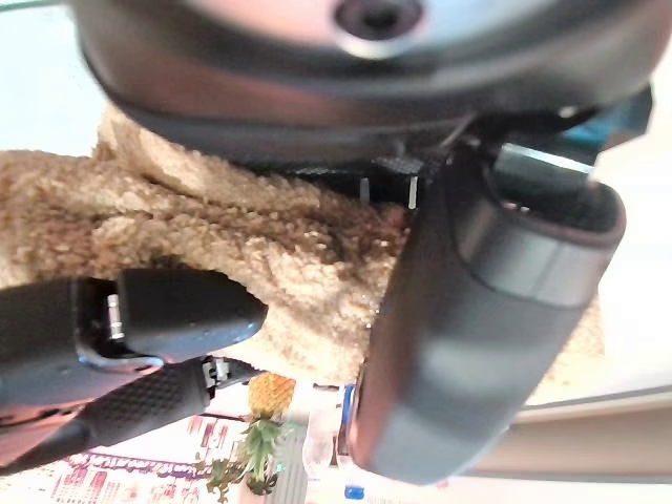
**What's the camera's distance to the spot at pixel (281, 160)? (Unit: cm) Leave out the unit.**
6.6

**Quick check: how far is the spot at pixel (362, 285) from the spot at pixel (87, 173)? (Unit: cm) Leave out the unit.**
7.9

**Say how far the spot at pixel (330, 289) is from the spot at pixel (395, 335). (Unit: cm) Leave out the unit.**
2.2

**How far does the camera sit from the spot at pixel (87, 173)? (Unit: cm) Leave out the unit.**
8.5

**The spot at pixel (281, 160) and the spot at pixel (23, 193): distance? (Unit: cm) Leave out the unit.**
7.6

